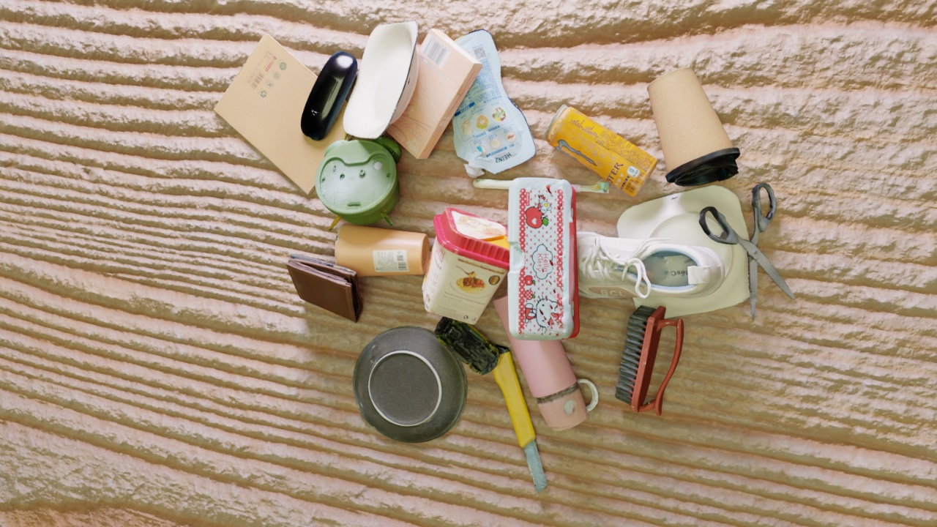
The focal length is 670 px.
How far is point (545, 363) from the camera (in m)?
0.89
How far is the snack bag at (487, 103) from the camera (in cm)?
93.1
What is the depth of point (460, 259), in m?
0.85
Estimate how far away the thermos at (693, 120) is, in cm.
84.9
